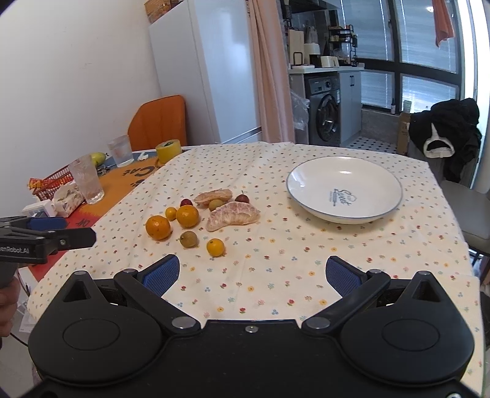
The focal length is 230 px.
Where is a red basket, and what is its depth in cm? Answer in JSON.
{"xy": [62, 177], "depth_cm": 55.4}
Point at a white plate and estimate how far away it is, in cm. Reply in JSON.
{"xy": [342, 189], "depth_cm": 40.7}
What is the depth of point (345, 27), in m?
1.976
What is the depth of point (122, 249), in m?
0.358
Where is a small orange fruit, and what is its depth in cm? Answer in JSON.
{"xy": [215, 246], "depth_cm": 31.5}
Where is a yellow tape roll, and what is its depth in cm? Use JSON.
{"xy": [167, 149], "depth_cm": 65.5}
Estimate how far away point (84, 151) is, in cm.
107.5
